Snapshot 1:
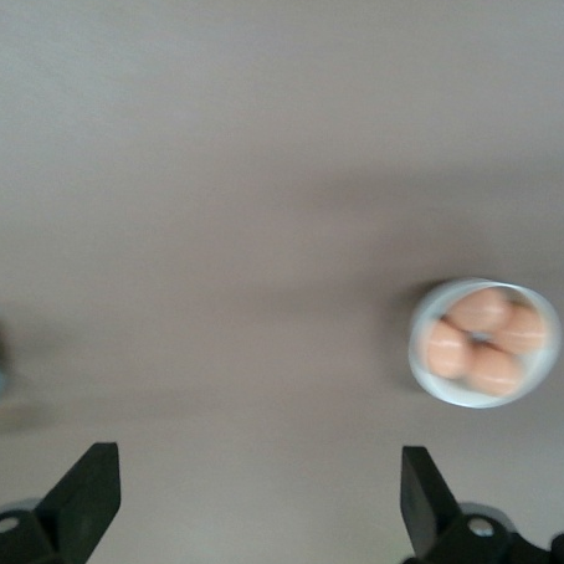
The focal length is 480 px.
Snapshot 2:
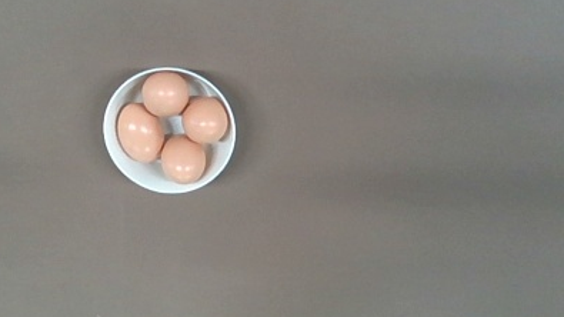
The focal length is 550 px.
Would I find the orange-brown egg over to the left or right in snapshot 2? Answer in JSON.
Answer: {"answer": "left"}
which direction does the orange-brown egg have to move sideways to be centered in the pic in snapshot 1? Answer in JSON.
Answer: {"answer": "left"}
